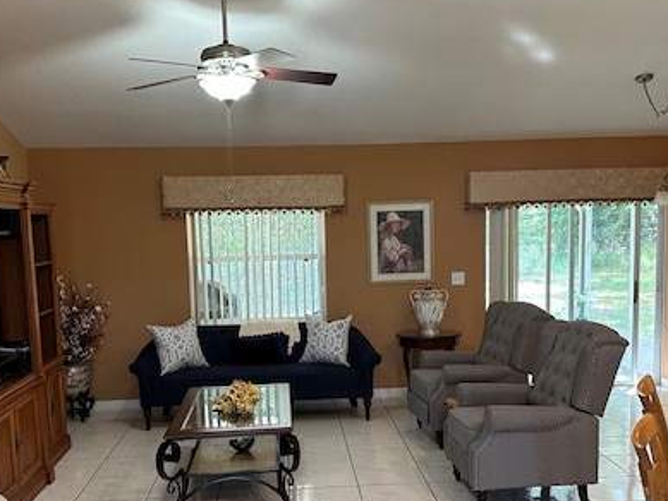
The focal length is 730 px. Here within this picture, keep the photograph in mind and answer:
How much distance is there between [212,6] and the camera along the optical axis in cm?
442

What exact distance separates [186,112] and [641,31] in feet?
11.4

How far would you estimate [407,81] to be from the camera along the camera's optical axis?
5.68 m

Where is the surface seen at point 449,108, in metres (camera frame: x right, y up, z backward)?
(0.96, 1.18, -6.23)

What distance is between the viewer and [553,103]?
619 centimetres

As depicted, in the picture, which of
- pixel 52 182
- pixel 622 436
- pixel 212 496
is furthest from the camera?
pixel 52 182

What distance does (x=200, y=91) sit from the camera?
5.77 metres

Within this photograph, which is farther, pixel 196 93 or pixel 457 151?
pixel 457 151

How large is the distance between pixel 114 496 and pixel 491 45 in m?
3.89

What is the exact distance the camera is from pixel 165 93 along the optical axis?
5772 mm

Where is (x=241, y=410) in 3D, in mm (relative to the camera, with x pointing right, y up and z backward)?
(-567, -982, -4395)

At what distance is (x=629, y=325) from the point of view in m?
7.31

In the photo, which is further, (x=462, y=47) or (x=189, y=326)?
(x=189, y=326)

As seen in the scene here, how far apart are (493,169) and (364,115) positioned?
146 cm

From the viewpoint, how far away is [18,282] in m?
4.81

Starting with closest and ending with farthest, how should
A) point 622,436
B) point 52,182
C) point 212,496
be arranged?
point 212,496, point 622,436, point 52,182

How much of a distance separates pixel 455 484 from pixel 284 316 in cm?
287

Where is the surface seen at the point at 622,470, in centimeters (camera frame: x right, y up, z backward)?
(192, -147, -476)

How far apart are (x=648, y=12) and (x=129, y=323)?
16.1ft

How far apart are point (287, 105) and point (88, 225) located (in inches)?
87.2

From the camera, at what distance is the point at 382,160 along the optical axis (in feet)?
22.8

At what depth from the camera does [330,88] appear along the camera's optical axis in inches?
227

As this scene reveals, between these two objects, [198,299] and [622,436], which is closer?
[622,436]
